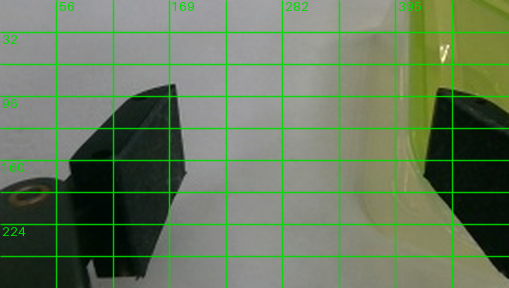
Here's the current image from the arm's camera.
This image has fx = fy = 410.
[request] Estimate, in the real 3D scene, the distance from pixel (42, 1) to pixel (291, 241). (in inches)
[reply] Around 5.2in
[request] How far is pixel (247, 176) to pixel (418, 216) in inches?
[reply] Around 2.9in
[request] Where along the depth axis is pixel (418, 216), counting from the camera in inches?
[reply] Around 6.5in
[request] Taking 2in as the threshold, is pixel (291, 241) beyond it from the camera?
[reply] Yes
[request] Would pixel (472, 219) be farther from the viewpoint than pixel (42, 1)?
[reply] No
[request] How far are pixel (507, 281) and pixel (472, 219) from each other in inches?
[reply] Around 4.1in
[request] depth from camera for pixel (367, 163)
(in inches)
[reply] Around 6.7in
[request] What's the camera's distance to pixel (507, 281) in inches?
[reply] Around 6.4in
